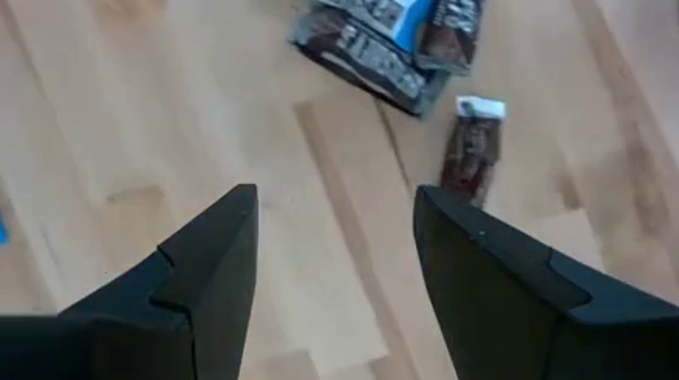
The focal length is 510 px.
Question: Euclidean distance, fingertips → the dark brown candy bar at pixel x=337, y=40 in cm? Digits only.
Answer: 17.1

